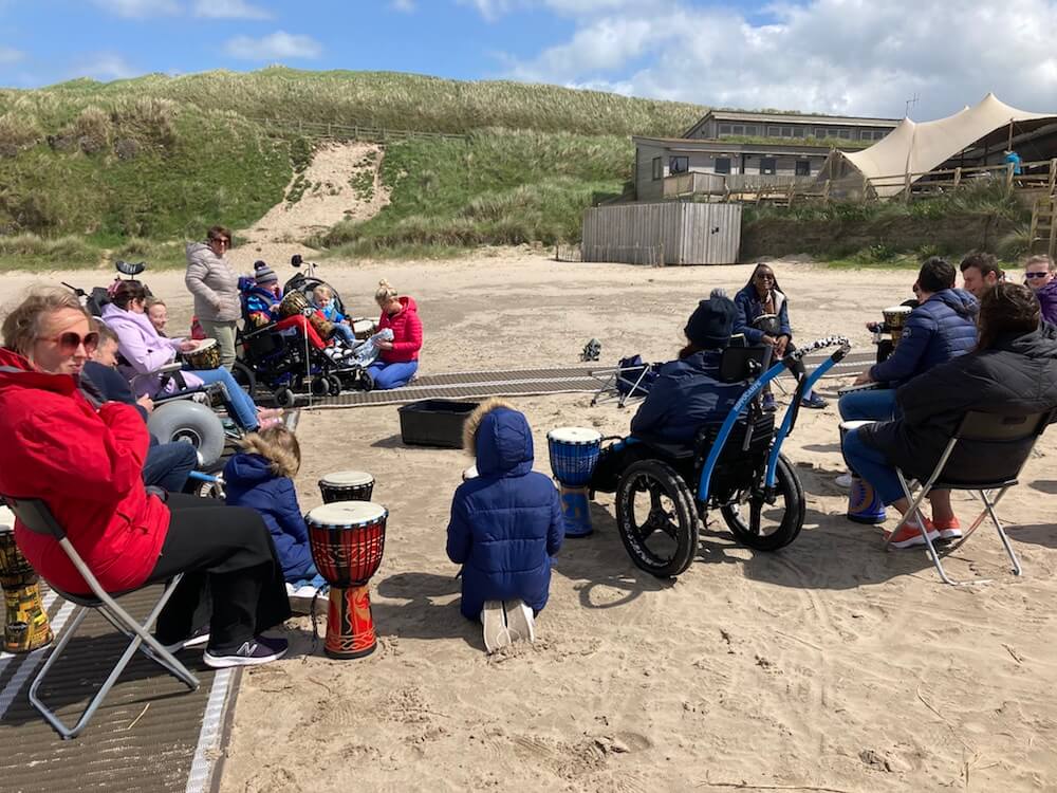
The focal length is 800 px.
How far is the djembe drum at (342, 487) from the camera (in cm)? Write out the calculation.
Edge pixels: (318, 487), (374, 484)
Actual size ≈ 28.0 cm
Apparent size = √((374 − 318)² + (487 − 484)²) = 56 px
Distance from the camera = focal length × actual size / apparent size = 800 × 28.0 / 56 = 400.0 cm
